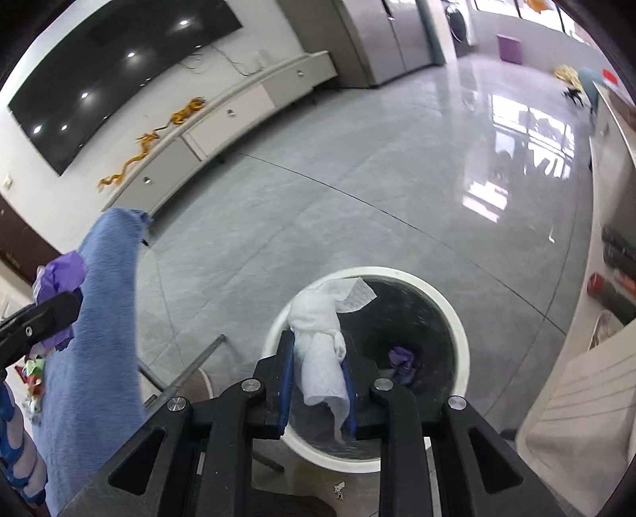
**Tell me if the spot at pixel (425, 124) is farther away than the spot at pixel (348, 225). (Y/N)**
Y

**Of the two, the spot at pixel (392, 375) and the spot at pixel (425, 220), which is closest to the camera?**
The spot at pixel (392, 375)

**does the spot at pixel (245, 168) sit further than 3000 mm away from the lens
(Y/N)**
N

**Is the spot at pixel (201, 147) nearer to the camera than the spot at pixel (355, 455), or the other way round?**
The spot at pixel (355, 455)

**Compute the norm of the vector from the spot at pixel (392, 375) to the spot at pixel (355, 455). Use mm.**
189 mm

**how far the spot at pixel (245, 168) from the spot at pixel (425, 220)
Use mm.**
1021 mm

